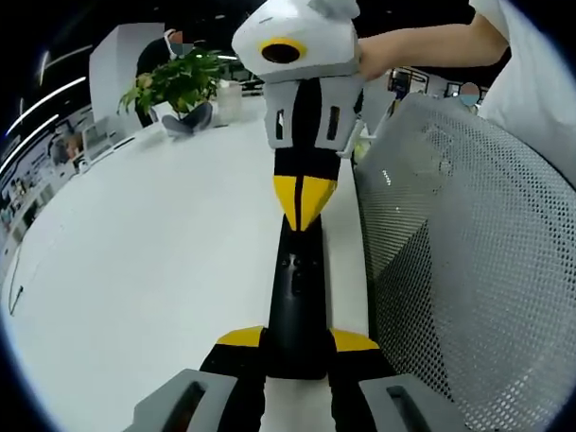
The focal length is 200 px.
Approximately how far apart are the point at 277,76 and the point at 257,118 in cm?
55.4

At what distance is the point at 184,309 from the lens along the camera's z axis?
133mm

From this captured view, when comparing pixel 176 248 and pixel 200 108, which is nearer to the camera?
pixel 176 248

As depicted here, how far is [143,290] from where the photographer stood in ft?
0.468

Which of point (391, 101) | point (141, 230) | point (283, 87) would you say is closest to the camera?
point (283, 87)

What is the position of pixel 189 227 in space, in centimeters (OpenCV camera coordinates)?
(-11.2, 1.1, 20.9)

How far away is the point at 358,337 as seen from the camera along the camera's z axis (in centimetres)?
8.6

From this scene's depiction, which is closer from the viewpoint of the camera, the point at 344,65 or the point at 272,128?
the point at 344,65

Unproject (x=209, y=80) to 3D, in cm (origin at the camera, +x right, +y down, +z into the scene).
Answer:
(-26.5, -45.2, 51.6)

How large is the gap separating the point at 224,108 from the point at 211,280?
568 millimetres

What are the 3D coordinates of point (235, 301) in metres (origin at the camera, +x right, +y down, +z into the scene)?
(-0.042, 0.065, 0.141)

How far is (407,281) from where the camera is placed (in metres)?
0.137

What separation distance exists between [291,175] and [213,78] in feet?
2.023

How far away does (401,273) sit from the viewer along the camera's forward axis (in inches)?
5.75

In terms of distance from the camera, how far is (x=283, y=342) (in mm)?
100

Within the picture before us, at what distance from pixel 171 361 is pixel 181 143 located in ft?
1.748

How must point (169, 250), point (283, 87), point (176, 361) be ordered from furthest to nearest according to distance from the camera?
point (169, 250) → point (283, 87) → point (176, 361)

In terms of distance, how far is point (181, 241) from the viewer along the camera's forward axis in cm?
19.2

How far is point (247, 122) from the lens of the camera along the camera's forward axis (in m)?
0.588

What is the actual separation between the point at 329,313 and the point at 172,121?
0.604m

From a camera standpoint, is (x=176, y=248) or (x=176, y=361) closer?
(x=176, y=361)

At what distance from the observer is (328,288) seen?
0.148 meters

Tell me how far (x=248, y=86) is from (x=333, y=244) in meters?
1.748
